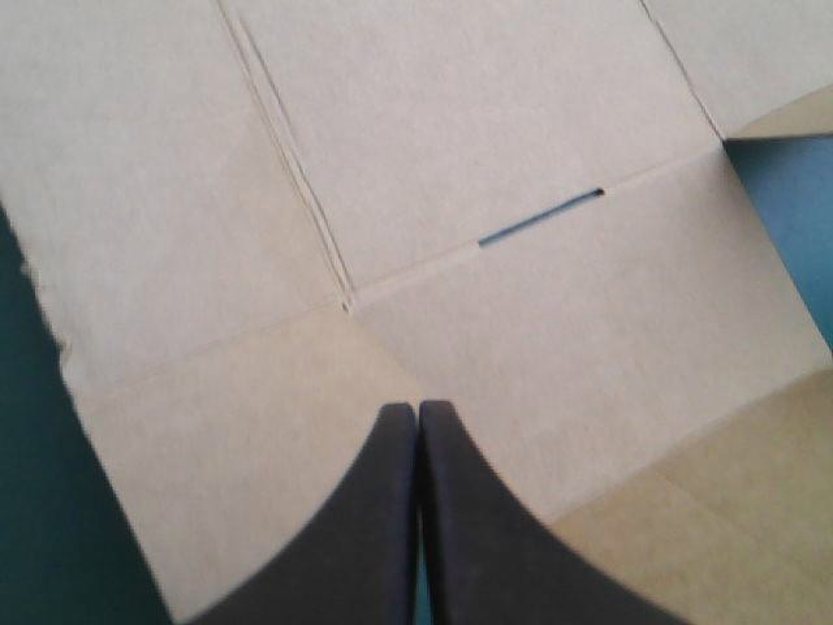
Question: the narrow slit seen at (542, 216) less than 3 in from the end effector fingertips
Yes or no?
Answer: No.

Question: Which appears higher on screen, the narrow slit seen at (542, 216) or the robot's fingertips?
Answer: The narrow slit seen at (542, 216).

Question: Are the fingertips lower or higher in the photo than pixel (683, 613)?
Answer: Higher.

